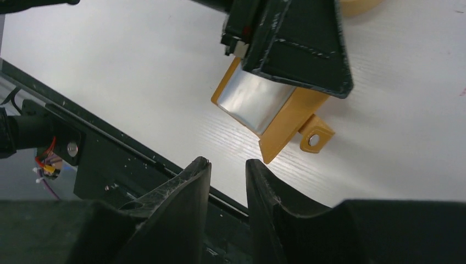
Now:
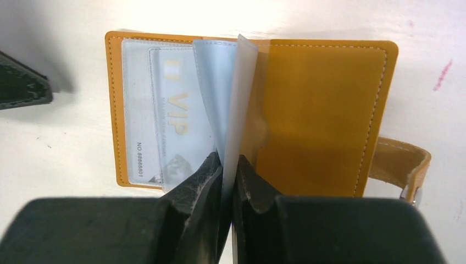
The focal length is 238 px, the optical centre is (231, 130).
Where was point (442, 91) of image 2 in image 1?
out of view
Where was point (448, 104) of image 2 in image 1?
out of view
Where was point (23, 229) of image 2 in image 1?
on the gripper
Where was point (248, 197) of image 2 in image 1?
on the gripper
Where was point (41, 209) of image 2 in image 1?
on the gripper
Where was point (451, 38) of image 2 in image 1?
out of view
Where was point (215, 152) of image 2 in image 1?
moved
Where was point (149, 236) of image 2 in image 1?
on the gripper
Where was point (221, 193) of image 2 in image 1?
on the gripper
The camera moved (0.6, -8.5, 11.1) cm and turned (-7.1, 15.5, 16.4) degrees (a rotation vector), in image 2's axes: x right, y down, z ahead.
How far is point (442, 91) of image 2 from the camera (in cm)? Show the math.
Same point in image 1: out of view, so can't triangulate
Depth by eye ≈ 13.4 cm
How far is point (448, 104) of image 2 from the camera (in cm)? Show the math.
Same point in image 1: out of view, so can't triangulate
Depth by eye ≈ 13.6 cm
